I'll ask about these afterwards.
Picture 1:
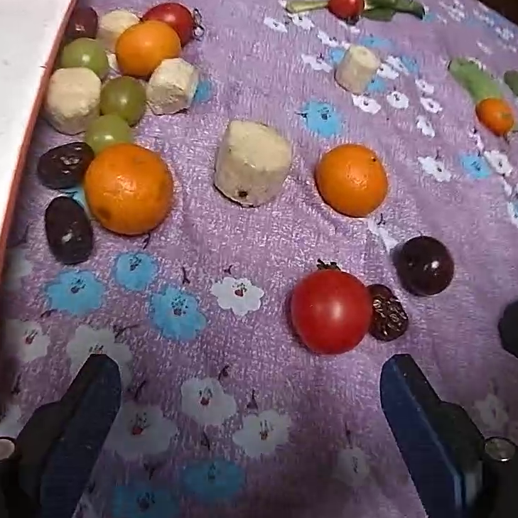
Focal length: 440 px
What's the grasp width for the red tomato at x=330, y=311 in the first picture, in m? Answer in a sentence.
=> The red tomato at x=330, y=311 in the first picture is roughly 0.032 meters across.
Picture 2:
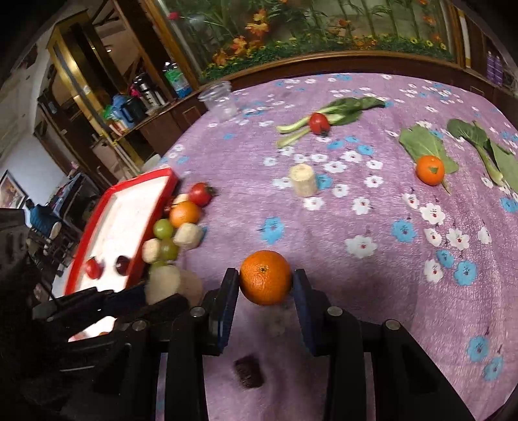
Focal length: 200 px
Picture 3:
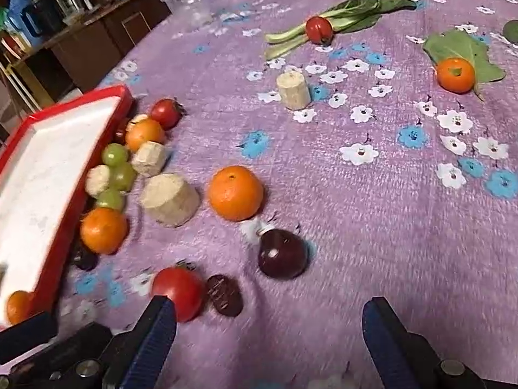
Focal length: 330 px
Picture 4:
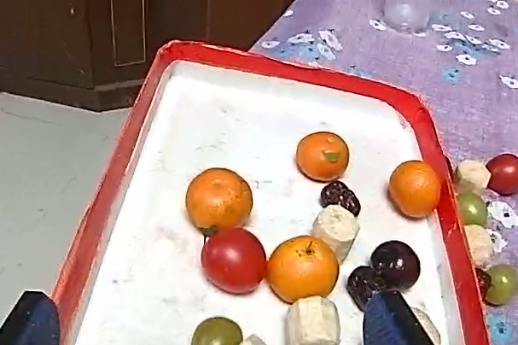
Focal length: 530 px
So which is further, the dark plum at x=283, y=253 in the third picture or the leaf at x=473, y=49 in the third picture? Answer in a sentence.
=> As for the dark plum at x=283, y=253 in the third picture and the leaf at x=473, y=49 in the third picture, the farther away is the leaf.
